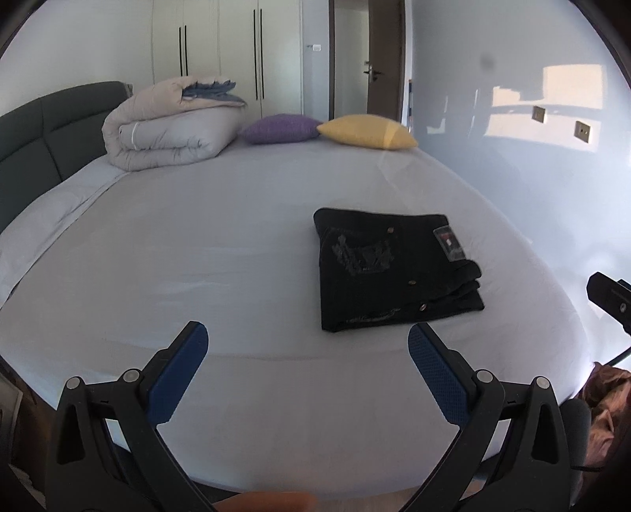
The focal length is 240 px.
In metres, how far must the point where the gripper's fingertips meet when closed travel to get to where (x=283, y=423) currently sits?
0.16

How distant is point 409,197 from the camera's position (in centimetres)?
57.9

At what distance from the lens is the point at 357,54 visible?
2.20 m

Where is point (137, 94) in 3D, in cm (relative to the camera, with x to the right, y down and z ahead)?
(-73.7, -69.5, 64.9)

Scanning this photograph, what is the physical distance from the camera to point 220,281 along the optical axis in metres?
0.37

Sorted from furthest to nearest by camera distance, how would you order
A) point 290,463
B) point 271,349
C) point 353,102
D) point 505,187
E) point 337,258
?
point 353,102
point 505,187
point 337,258
point 271,349
point 290,463

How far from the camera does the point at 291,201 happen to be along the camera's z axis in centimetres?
56.8

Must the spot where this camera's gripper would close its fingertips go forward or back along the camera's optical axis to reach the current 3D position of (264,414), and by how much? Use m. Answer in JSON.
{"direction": "forward", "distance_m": 0.086}

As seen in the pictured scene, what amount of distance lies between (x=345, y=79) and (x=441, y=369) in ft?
10.77

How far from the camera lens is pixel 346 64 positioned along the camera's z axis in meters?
2.28

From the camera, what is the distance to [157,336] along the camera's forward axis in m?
0.28

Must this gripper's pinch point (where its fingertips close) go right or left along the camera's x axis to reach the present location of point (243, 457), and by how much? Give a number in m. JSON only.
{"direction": "left", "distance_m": 0.067}

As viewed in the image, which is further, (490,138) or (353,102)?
(353,102)

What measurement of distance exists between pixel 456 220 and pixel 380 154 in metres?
0.47

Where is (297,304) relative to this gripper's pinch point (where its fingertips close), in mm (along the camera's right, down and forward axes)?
(-19, 30, 204)

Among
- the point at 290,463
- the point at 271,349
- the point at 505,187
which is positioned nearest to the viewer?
the point at 290,463

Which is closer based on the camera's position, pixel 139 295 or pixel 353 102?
pixel 139 295

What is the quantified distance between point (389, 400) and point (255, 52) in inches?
119.33

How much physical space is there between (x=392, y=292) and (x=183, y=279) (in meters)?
0.33

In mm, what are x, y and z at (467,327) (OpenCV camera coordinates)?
(230, 102, 293)

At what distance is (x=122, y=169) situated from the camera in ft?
2.65

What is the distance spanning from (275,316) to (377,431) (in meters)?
0.20

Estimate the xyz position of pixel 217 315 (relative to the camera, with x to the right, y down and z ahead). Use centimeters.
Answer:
(-13.1, 8.1, 31.7)

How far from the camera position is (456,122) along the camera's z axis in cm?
157.9

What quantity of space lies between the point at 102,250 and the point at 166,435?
1.584 feet

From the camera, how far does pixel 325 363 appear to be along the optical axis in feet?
0.87
